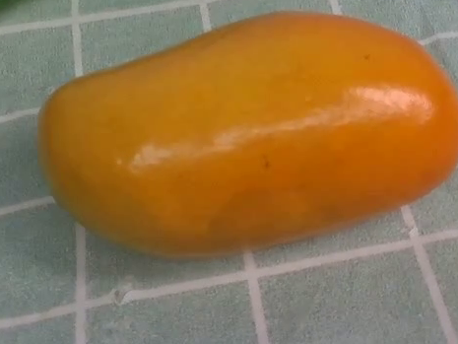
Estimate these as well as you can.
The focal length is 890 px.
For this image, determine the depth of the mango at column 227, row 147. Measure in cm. Around 22.6 centimetres
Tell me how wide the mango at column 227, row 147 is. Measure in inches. Around 2.5 inches
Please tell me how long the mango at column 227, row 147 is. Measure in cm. Around 11.2 centimetres
